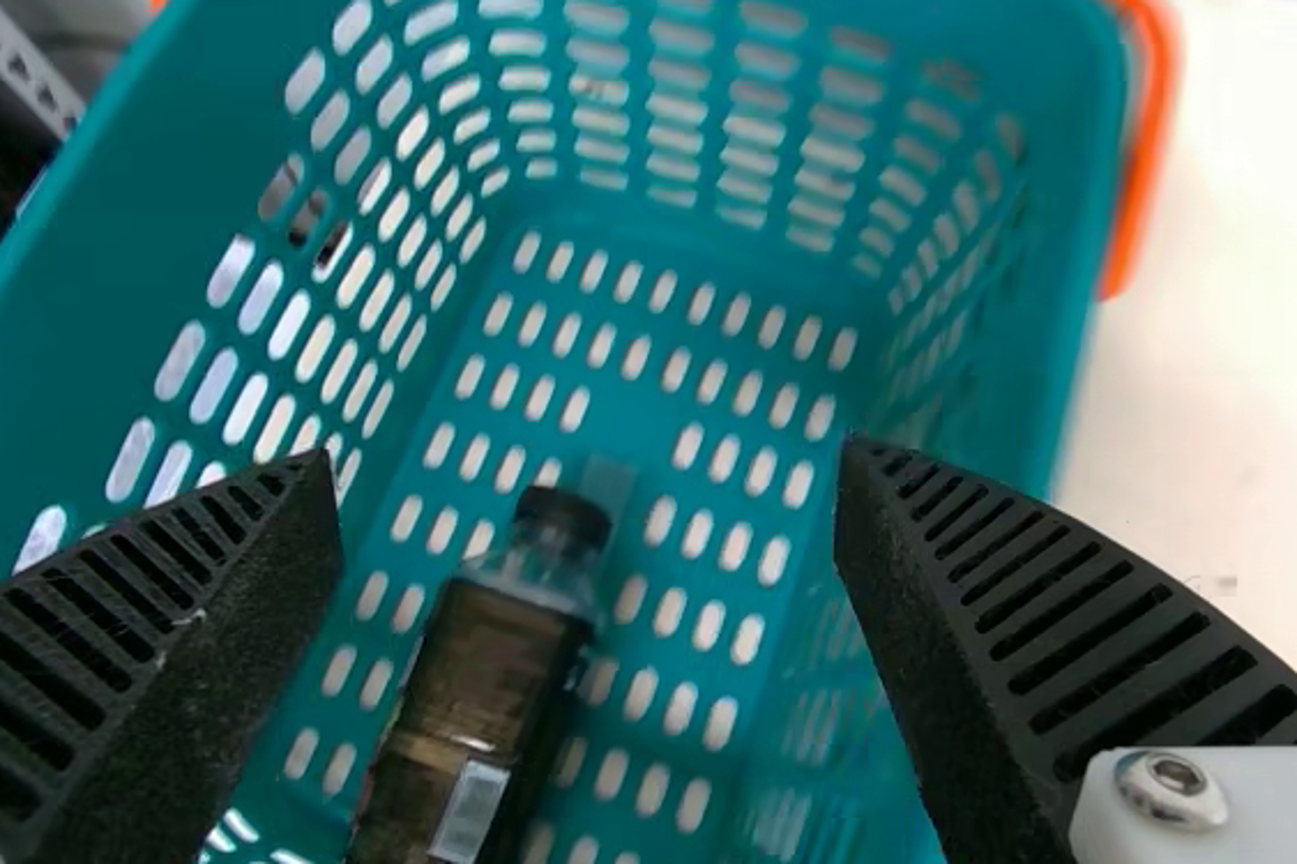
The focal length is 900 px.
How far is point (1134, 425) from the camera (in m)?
0.274
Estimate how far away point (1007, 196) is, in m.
0.292
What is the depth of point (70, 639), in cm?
9.0
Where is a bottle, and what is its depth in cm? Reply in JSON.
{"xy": [471, 745], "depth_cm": 31.6}
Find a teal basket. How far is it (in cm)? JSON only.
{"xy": [471, 215], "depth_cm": 43.1}
